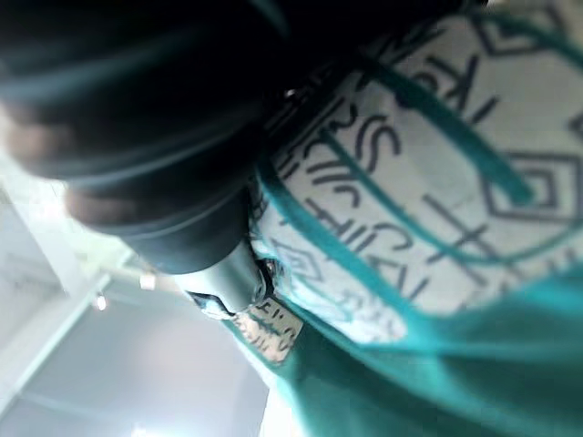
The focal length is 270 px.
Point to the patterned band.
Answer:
(428, 182)

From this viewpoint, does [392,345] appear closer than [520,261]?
No

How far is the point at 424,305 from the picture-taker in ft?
0.248

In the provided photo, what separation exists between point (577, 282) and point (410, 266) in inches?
1.37

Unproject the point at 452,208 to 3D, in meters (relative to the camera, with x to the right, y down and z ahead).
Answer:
(0.040, -0.005, 0.065)

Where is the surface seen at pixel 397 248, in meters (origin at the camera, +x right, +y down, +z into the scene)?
(0.030, 0.005, 0.073)

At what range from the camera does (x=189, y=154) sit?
0.195 feet

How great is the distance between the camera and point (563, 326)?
6.6 centimetres

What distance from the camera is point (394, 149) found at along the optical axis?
0.069 m

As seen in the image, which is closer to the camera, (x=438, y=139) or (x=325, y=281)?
(x=438, y=139)

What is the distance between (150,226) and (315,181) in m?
0.044

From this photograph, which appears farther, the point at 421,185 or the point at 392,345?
the point at 392,345

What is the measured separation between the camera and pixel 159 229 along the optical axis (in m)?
0.070

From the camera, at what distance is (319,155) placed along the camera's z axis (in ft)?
0.249

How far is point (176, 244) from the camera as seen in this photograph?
7.8cm

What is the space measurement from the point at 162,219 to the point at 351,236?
1.93 inches

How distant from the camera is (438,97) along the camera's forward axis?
63 millimetres

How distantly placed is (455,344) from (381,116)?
0.221ft
